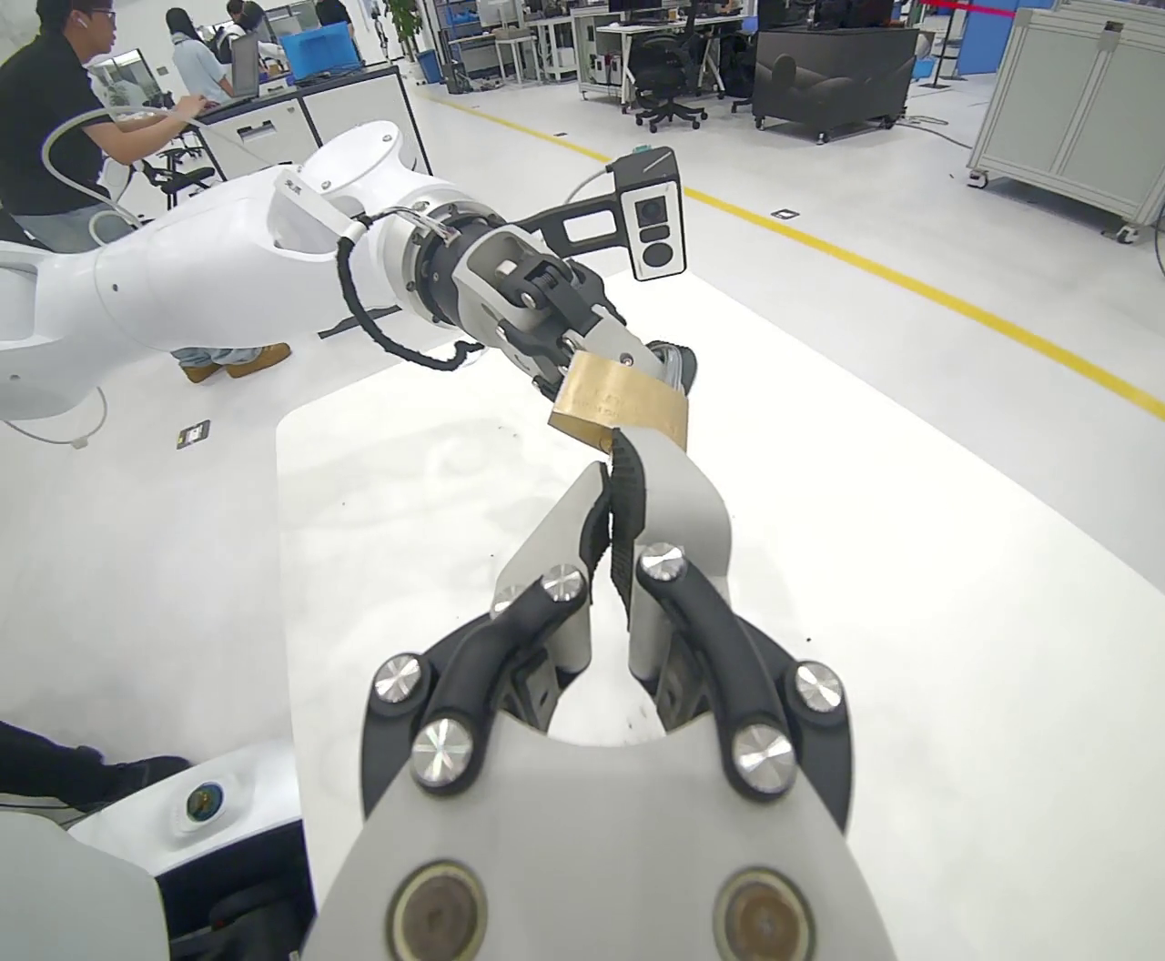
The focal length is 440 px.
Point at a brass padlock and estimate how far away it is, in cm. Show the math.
Location: (601, 395)
Edge pixels: (561, 386), (686, 436)
Span in the image = sqrt((686 - 561)^2 + (436 - 386)^2) = 135 px
Actual span: about 5.3 cm
Distance from the camera = focal length * actual span / span in the image = 440 * 5.3 / 135 = 17.3 cm
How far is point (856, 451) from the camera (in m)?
0.396
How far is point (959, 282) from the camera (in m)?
1.859
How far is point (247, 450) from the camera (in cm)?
170.4
